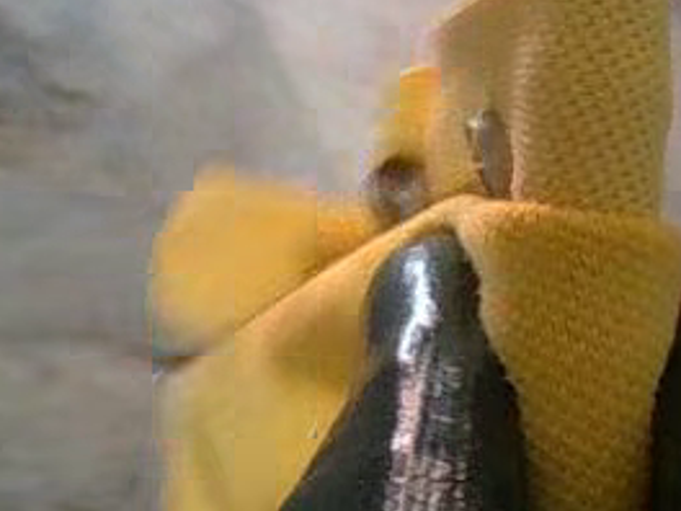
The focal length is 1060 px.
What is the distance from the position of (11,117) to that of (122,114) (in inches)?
3.54

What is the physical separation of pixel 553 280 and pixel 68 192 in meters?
0.841

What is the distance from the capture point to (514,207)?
0.072m

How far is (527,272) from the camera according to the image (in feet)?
0.230

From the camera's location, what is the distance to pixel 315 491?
0.068 meters

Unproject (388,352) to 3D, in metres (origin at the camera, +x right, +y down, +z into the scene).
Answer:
(0.003, 0.007, 0.073)

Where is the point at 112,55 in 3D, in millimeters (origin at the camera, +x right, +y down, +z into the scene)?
(-194, -173, 932)

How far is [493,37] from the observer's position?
3.19 inches

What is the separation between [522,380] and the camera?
0.229 feet

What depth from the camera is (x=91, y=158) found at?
888mm

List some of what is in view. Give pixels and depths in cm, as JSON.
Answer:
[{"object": "yellow cloth", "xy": [548, 207], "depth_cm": 7.1}]

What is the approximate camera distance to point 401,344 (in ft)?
0.237

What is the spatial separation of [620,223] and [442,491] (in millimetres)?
22

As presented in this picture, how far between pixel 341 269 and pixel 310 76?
823 millimetres

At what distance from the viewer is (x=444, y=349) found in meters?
0.070
